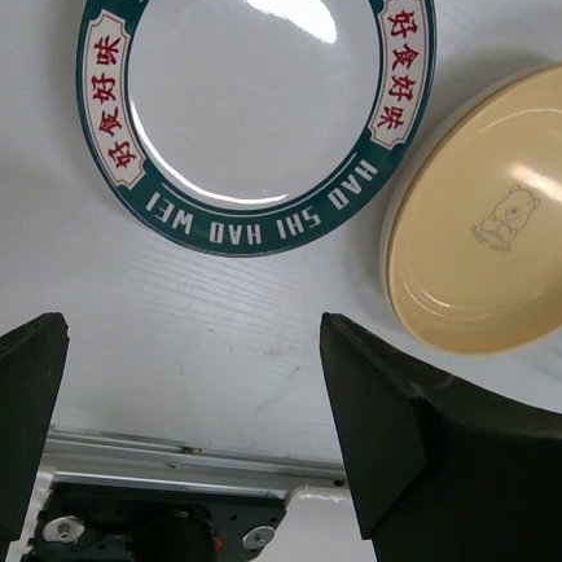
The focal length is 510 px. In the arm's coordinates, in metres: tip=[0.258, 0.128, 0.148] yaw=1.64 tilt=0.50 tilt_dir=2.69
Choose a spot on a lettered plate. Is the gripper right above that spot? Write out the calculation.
Lettered plate: at (253, 83)
Where the gripper would land: (136, 201)
Gap right in the image ≈ 0.064 m
Gap up in the image ≈ 0.051 m
Image right, in the arm's axes = (cos(yaw), sin(yaw)) = (cos(1.64), sin(1.64)) = (-0.069, 0.998)
Image up, in the arm's axes = (-sin(yaw), cos(yaw)) = (-0.998, -0.069)
Move = gap right × image right + gap up × image up = 0.064 × (-0.069, 0.998) + 0.051 × (-0.998, -0.069) = (-0.055, 0.060) m
Target = tip + move = (0.258, 0.128) + (-0.055, 0.060) = (0.203, 0.188) m
Distance to move = √((-0.055)² + 0.060²) = 0.081 m
Lined up (within 0.02 m)? 0.081 ≥ 0.02, so no
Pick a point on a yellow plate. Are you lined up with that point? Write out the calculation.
Yellow plate: at (504, 238)
Where the gripper would land: (136, 201)
Gap right in the image ≈ 0.258 m
Gap up in the image ≈ -0.059 m
Image right, in the arm's axes = (cos(yaw), sin(yaw)) = (cos(1.64), sin(1.64)) = (-0.069, 0.998)
Image up, in the arm's axes = (-sin(yaw), cos(yaw)) = (-0.998, -0.069)
Move = gap right × image right + gap up × image up = 0.258 × (-0.069, 0.998) + (-0.059) × (-0.998, -0.069) = (0.041, 0.262) m
Target = tip + move = (0.258, 0.128) + (0.041, 0.262) = (0.299, 0.390) m
Distance to move = √(0.041² + 0.262²) = 0.265 m
Lined up (within 0.02 m)? 0.265 ≥ 0.02, so no
